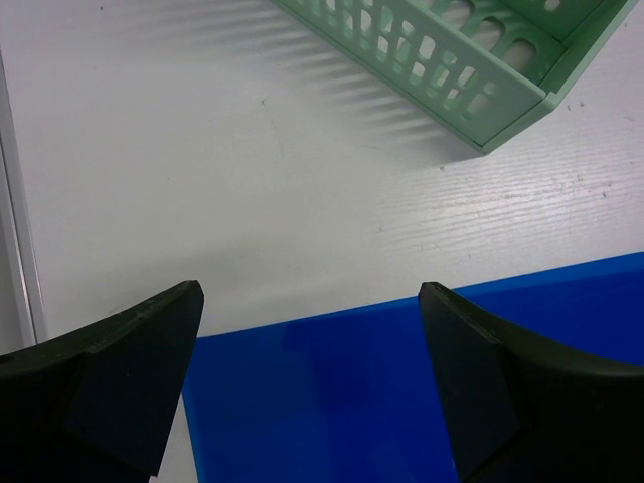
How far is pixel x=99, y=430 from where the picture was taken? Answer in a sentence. Its depth is about 3.3 inches.
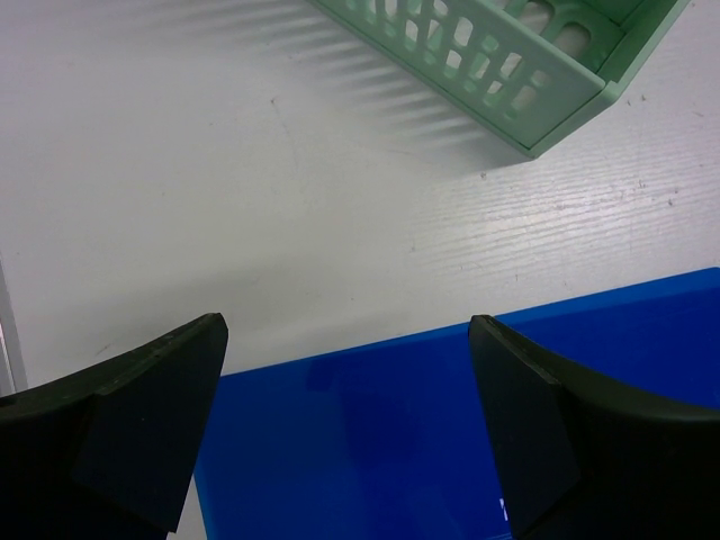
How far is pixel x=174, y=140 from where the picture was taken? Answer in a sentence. Its depth is about 9.7 inches.
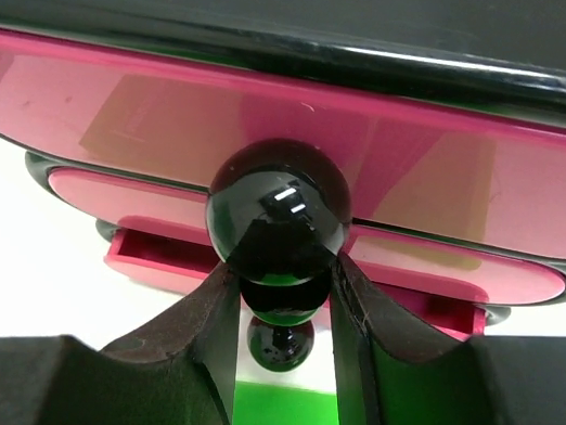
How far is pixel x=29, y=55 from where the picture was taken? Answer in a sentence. Its depth is about 3.3 inches.
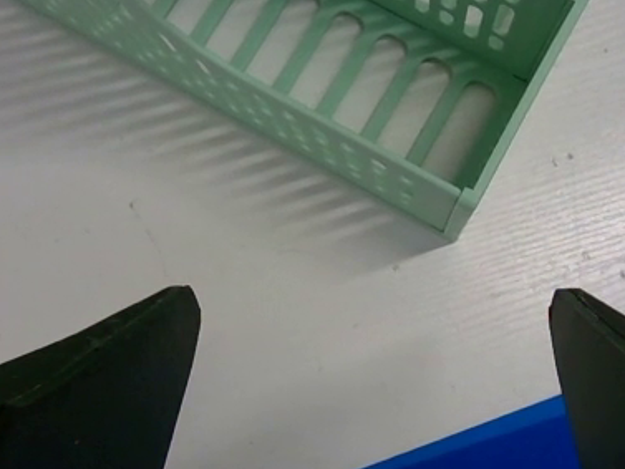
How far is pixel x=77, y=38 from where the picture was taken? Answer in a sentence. Its depth is about 12.5 inches.
